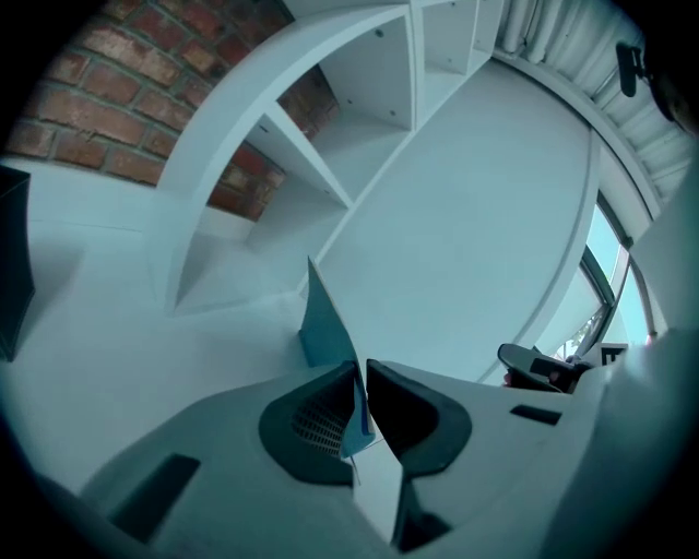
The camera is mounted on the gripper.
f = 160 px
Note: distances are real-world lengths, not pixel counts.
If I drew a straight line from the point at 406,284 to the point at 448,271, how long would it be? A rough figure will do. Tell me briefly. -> 168mm or so.
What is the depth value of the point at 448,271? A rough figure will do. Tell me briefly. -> Close to 577mm.
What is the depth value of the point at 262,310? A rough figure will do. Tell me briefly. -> Depth: 266mm.
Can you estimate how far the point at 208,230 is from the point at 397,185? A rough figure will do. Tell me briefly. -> Somewhere around 672mm.
